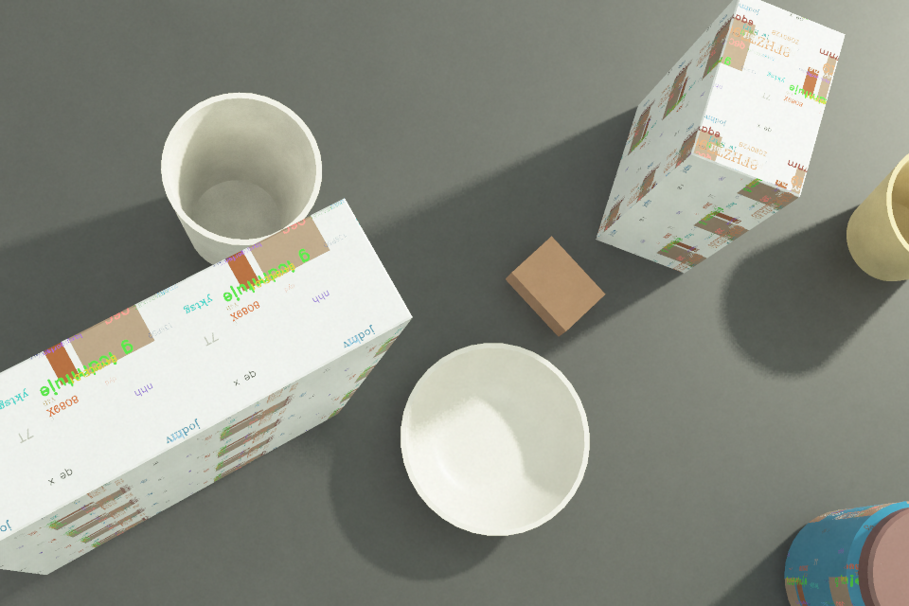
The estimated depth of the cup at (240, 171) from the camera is 80.6 cm.
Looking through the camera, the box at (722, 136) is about 69.3 cm away.
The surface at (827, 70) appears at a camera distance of 71.2 cm.
